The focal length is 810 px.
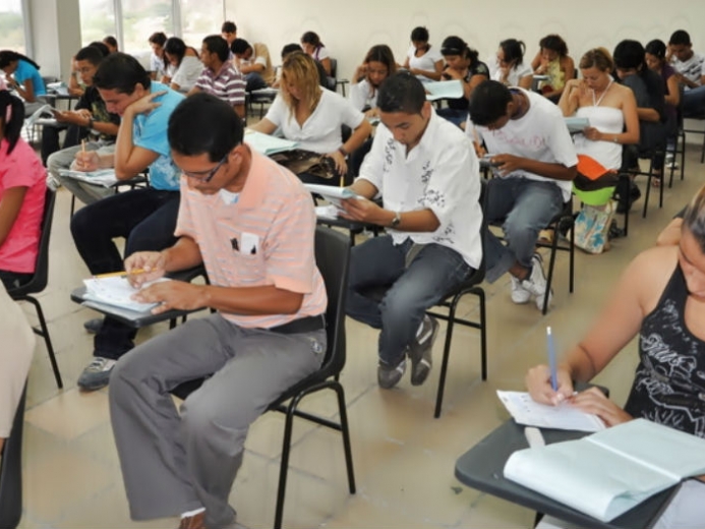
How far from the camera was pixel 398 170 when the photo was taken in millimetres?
3039

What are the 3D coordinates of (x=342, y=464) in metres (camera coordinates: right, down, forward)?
(-0.03, 0.64, 2.60)

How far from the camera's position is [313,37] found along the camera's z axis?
9716 mm

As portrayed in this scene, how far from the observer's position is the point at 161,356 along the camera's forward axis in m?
2.09

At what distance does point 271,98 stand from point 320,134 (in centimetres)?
492

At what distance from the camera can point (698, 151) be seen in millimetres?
8066

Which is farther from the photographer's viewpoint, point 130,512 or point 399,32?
point 399,32

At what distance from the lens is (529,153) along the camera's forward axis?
383 centimetres

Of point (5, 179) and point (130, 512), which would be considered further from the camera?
point (5, 179)

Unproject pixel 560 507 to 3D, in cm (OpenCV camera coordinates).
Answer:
(30, 35, 118)

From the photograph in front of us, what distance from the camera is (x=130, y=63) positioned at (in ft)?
10.9

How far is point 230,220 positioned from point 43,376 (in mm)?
1479

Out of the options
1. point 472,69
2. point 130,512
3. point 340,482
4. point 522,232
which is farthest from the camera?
point 472,69

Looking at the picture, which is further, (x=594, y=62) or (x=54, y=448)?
(x=594, y=62)

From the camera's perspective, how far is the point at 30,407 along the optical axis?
2.91 metres

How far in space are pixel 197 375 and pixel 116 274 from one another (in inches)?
15.7

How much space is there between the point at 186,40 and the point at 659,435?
10.8 meters

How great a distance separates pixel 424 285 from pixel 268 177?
90 cm

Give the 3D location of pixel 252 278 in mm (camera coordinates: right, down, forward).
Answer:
(-265, 36, 2149)

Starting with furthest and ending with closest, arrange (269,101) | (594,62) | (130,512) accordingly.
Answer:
(269,101) → (594,62) → (130,512)

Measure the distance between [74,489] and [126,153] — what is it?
1.45 metres

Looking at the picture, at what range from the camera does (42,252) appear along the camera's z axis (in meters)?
2.87

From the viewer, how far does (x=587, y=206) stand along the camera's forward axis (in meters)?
4.73
